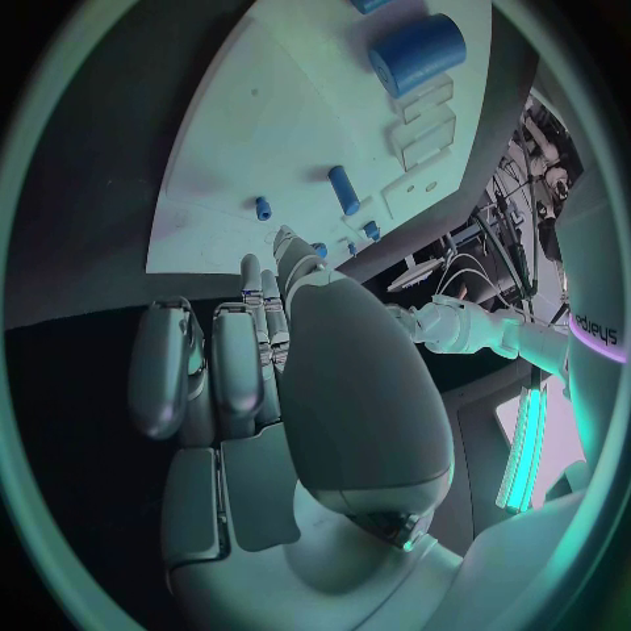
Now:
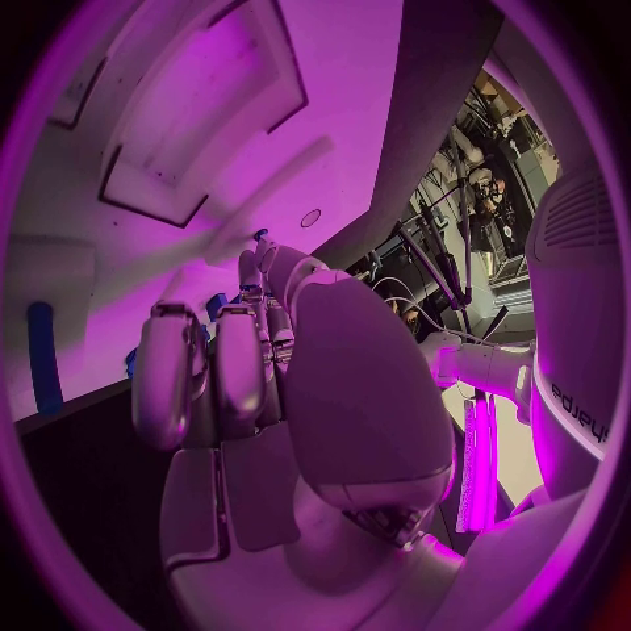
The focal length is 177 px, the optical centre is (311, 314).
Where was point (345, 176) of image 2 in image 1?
[450, 167]
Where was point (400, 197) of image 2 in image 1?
[478, 183]
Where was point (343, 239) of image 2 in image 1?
[438, 210]
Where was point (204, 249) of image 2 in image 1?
[386, 187]
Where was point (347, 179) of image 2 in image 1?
[450, 168]
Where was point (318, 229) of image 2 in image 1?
[430, 196]
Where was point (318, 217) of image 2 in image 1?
[433, 188]
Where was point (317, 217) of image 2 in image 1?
[432, 187]
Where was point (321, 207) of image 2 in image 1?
[436, 181]
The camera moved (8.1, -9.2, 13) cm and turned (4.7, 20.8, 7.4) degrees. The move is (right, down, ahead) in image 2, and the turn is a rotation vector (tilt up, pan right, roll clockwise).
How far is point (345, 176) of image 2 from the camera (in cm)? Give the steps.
Same point in image 1: (450, 167)
Lens distortion: too large to triangulate
Estimated depth ≈ 13.8 cm
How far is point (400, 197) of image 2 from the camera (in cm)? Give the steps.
Same point in image 1: (478, 183)
Lens distortion: too large to triangulate
Estimated depth ≈ 27.8 cm
